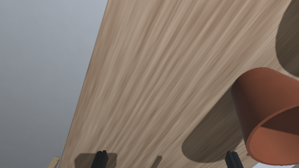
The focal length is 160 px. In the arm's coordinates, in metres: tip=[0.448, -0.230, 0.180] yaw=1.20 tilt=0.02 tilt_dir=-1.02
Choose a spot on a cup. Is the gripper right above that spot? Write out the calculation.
Cup: pixel (288, 127)
Spot straight below the gripper: (166, 86)
Gap right in the image ≈ 0.140 m
Gap up in the image ≈ -0.028 m
Image right, in the arm's axes = (cos(yaw), sin(yaw)) = (cos(1.20), sin(1.20)) = (0.362, 0.932)
Image up, in the arm's axes = (-sin(yaw), cos(yaw)) = (-0.932, 0.362)
Move = gap right × image right + gap up × image up = 0.140 × (0.362, 0.932) + (-0.028) × (-0.932, 0.362) = (0.077, 0.120) m
Target = tip + move = (0.448, -0.230) + (0.077, 0.120) = (0.525, -0.110) m
Distance to move = √(0.077² + 0.120²) = 0.143 m
Lined up (within 0.02 m)? 0.143 ≥ 0.02, so no
